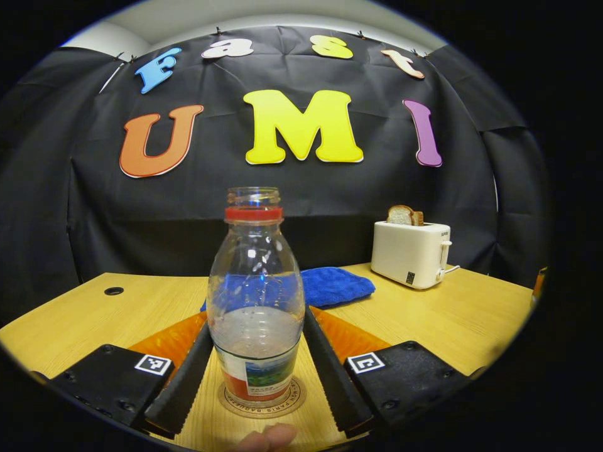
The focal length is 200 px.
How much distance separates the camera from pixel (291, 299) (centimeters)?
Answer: 10.3cm
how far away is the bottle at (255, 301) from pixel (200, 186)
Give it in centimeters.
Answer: 46.0cm
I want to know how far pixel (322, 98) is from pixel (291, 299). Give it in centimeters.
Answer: 65.4cm
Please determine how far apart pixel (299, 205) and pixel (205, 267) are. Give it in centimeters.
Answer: 31.5cm
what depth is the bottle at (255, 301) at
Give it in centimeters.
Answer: 9.3cm
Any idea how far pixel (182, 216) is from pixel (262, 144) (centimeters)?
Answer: 30.3cm
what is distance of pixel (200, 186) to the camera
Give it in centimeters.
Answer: 45.3cm
